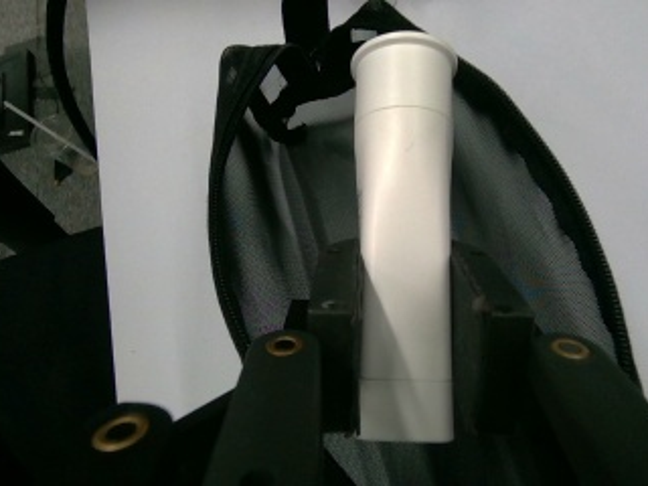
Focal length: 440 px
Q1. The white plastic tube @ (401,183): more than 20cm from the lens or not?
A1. No.

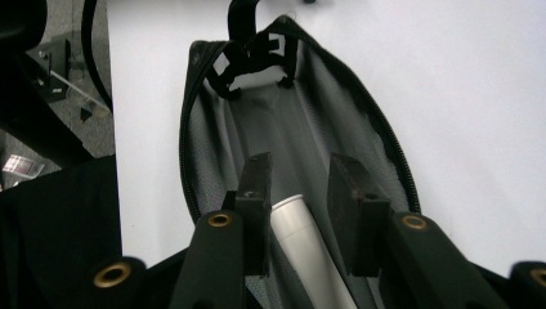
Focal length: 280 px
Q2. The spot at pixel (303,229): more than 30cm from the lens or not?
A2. No.

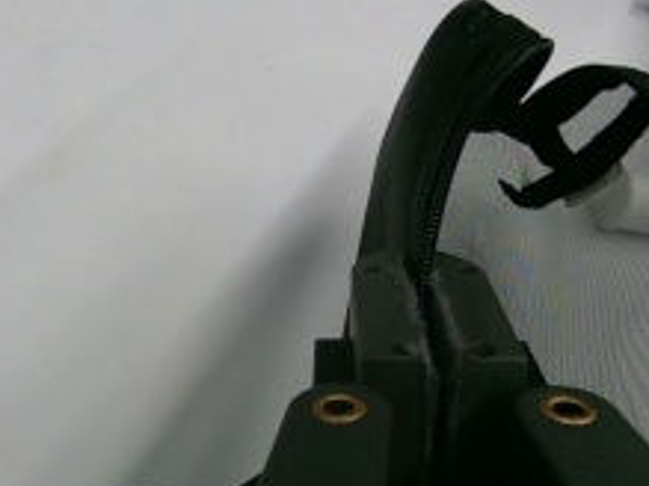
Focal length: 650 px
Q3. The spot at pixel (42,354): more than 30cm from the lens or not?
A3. No.

